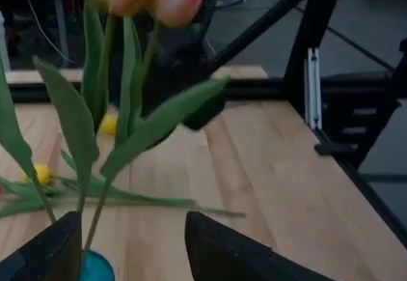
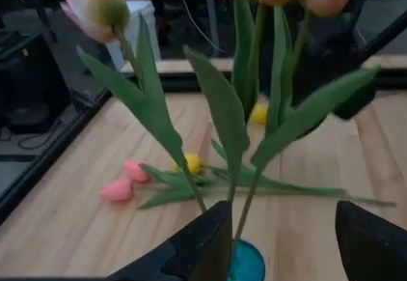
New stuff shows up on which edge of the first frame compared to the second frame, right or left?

right

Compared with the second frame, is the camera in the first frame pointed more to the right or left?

right

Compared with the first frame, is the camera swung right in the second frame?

no

